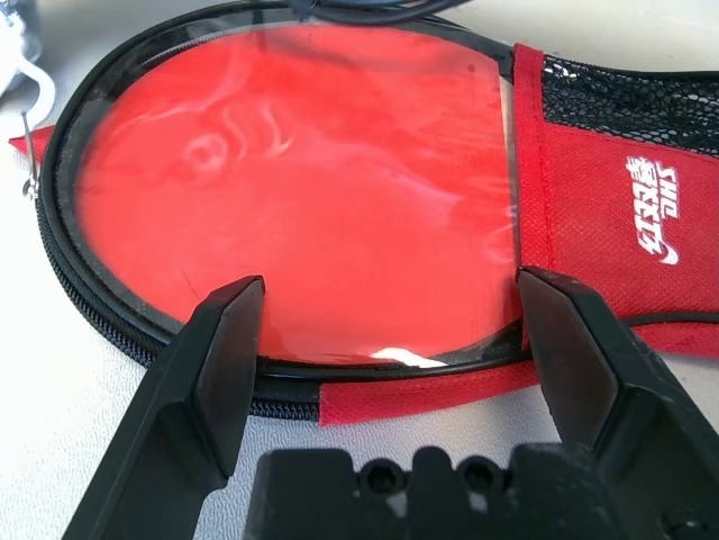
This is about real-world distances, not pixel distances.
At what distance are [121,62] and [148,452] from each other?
167 mm

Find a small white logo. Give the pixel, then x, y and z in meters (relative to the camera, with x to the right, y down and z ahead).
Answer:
[653,210], at (0.094, -0.020, 0.141)

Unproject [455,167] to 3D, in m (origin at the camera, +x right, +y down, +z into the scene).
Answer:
(0.033, -0.037, 0.155)

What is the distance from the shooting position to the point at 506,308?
0.13 m

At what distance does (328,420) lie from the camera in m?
0.11

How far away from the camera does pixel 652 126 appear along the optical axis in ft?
0.53

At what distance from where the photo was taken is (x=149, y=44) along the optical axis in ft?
0.60

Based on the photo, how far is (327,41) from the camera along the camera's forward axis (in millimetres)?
191

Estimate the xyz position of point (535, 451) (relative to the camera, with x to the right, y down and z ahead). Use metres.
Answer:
(0.024, 0.025, 0.061)

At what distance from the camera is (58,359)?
0.426ft

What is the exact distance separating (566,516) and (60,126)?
0.607 feet

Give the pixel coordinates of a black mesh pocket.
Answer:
(629, 108)

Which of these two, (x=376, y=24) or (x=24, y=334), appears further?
(x=376, y=24)

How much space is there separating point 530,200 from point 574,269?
2.7 cm

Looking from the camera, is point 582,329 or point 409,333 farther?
point 409,333

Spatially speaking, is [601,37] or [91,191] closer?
[91,191]

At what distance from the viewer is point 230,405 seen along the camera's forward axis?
0.09 m

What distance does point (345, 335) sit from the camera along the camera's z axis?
12.4 centimetres

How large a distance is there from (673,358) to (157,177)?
6.92 inches
